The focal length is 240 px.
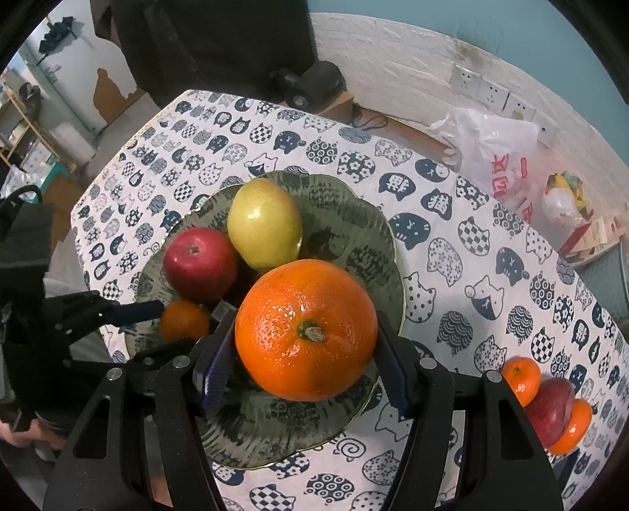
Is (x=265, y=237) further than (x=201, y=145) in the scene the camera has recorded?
No

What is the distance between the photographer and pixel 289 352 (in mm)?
79

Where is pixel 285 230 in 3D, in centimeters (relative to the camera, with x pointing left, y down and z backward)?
(1.4, -1.9, -18.9)

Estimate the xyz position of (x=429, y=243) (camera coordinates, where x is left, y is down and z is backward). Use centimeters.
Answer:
(-10.8, -1.0, -18.8)

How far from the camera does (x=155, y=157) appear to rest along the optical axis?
363mm

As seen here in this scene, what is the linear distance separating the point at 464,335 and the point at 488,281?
0.188 ft

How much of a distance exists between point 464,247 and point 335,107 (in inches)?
28.54

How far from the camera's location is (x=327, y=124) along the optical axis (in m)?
0.273

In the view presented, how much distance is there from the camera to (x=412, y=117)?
2.181ft

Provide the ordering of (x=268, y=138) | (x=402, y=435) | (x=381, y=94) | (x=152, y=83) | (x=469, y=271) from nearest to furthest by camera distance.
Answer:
(x=402, y=435) → (x=469, y=271) → (x=268, y=138) → (x=152, y=83) → (x=381, y=94)

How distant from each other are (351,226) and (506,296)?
0.568ft

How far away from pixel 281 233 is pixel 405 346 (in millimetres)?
130

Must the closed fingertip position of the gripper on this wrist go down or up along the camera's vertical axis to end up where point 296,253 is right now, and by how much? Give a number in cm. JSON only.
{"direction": "up", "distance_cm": 3.8}

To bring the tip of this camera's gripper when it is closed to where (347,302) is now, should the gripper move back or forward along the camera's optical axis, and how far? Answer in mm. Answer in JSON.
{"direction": "back", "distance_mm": 42}

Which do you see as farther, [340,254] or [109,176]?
[109,176]

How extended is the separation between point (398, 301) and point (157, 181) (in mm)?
393

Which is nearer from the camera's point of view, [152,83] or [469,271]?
[469,271]

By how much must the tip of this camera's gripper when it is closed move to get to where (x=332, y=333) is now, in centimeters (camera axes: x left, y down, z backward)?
(-0.9, -0.9, 4.8)

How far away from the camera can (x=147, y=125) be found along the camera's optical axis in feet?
1.296

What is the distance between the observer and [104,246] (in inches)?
11.43

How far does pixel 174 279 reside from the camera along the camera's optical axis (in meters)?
0.189

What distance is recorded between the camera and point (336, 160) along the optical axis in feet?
0.841

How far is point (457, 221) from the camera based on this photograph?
0.195 meters

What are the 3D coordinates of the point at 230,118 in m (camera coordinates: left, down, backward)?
(0.121, -0.224, -0.342)

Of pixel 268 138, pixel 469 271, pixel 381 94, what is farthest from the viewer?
pixel 381 94

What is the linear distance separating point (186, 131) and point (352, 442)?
0.506m

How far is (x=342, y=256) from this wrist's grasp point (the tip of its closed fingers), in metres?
0.094
